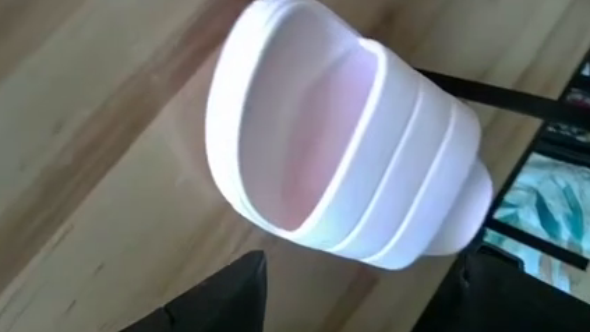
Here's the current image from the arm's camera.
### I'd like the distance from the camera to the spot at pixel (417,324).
39.4 cm

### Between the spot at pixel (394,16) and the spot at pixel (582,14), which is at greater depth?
the spot at pixel (582,14)

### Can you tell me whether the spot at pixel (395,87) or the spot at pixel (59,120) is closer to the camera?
the spot at pixel (59,120)

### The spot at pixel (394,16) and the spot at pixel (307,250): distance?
14.1 cm

